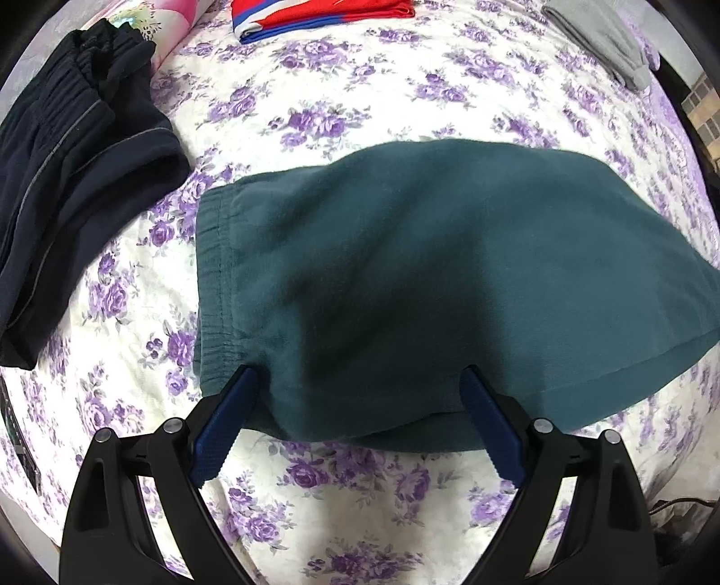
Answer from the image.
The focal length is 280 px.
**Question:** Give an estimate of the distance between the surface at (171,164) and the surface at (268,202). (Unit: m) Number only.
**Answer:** 0.091

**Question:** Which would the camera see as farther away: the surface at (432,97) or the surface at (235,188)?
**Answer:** surface at (432,97)

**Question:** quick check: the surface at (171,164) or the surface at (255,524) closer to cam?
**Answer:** surface at (255,524)

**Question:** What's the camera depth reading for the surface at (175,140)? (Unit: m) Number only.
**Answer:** 0.135

